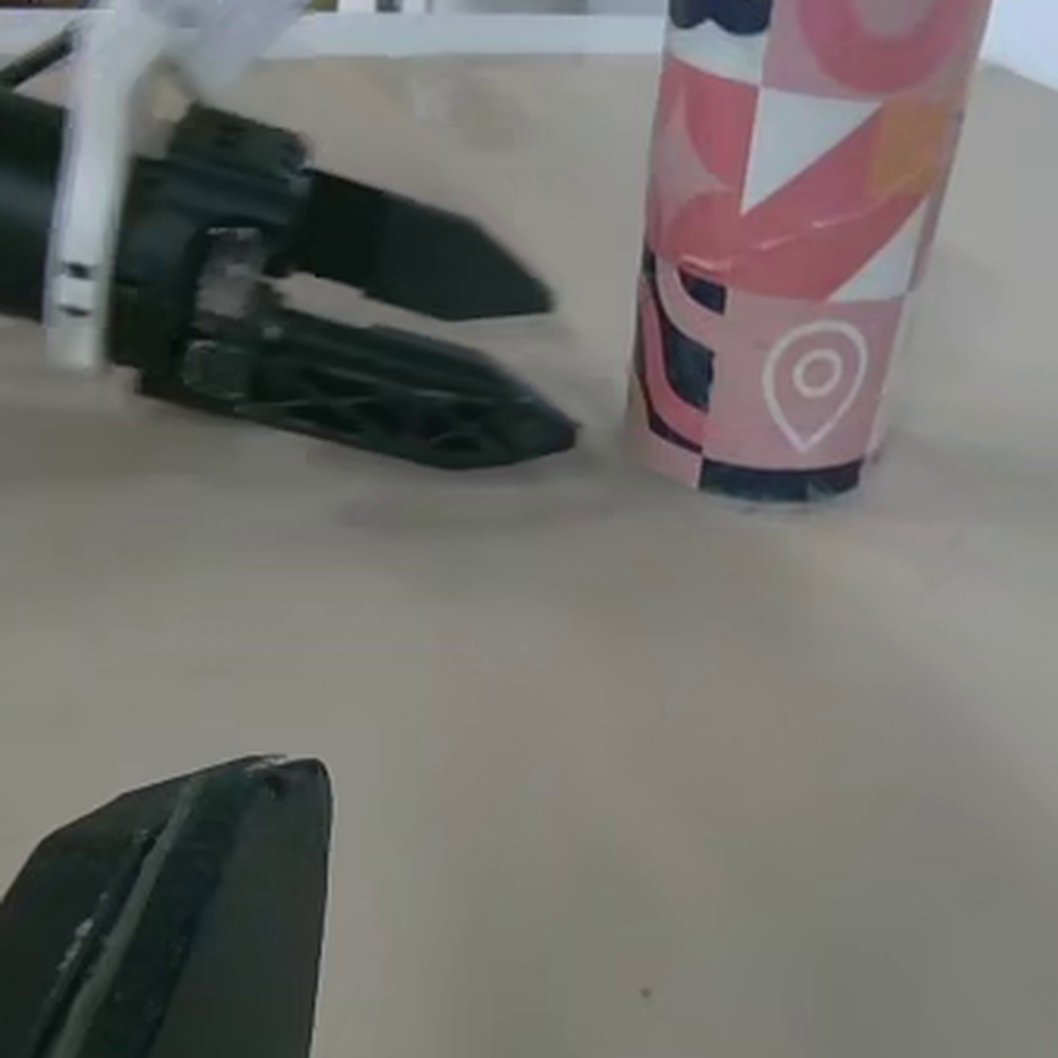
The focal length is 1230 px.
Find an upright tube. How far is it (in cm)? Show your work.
Pixel: (819, 210)
Endpoints: (646, 187), (938, 221)
Apparent size = √((938 - 646)² + (221 - 187)²) = 294 px
True size ≈ 6.5 cm
Distance from the camera = focal length × true size / apparent size = 1230 × 6.5 / 294 = 27.2 cm
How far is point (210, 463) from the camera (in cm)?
28.5
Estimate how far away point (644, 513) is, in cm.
29.3
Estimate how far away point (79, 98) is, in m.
0.240
